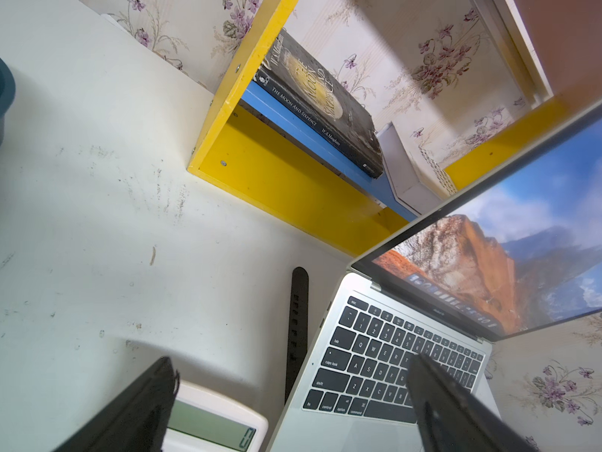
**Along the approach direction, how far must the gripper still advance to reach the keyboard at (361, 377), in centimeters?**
About 9.2 centimeters.

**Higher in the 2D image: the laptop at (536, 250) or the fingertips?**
The laptop at (536, 250).

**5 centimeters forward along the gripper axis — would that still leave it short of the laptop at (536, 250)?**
Yes.

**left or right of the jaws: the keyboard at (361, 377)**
Right.

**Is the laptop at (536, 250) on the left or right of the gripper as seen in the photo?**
Right.

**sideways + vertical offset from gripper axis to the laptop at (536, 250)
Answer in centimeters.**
Right: 20.1 centimeters, then down: 2.6 centimeters.

